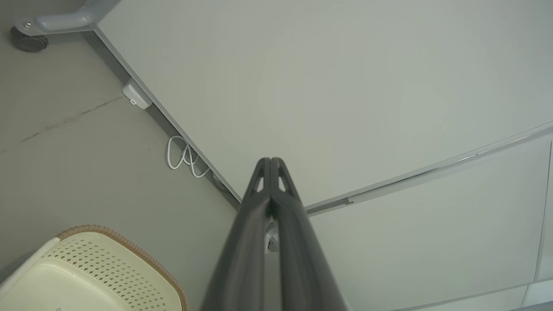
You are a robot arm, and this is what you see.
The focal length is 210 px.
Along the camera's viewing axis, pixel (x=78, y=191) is 46.5 centimetres out.
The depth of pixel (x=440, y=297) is 130.1 centimetres.
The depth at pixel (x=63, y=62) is 53.9 centimetres.
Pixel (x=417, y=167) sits 80.1 centimetres from the camera.
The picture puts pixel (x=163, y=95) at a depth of 69.5 centimetres.
